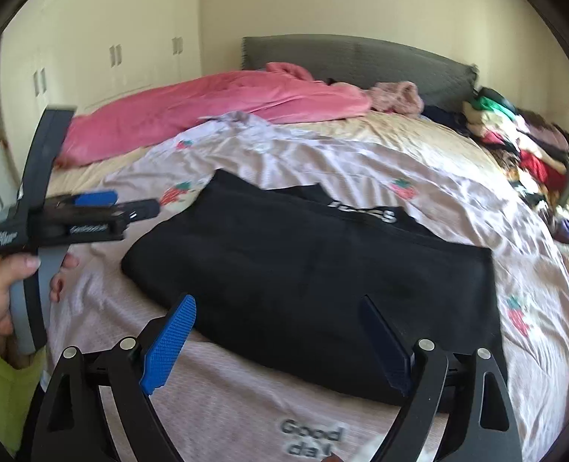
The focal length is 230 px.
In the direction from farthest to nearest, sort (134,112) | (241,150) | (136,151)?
(134,112) > (136,151) > (241,150)

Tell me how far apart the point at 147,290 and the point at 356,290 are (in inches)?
7.93

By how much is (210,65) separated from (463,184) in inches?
113.94

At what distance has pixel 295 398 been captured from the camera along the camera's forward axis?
0.134 metres

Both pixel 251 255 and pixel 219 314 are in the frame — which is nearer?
pixel 219 314

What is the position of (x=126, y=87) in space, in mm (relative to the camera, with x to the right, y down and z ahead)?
(-1502, -1396, 1482)

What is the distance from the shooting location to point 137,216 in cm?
16.1

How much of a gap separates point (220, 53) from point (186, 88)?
1677 millimetres

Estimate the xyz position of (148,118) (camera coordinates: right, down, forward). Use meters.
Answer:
(-0.528, -0.444, 0.703)

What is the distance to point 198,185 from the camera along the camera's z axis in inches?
14.46

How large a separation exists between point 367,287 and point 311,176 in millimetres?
245

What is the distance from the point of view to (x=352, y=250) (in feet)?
0.792

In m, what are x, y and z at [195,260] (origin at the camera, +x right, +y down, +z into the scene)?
(-0.086, 0.028, 0.208)

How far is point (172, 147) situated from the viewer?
571mm

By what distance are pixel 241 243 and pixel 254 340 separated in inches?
4.01

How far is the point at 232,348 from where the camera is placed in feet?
0.525

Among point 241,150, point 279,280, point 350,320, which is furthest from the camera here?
point 241,150

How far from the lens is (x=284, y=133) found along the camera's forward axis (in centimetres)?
60.2

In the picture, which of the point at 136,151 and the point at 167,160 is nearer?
the point at 167,160

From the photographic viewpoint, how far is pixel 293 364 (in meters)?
0.152

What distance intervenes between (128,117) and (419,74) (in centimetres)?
198.0

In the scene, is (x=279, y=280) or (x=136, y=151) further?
(x=136, y=151)

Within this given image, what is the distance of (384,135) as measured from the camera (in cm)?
74.0
